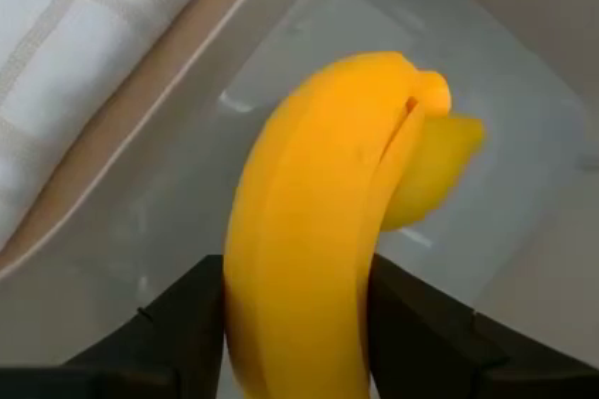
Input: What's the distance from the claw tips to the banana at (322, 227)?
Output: 0.032 m
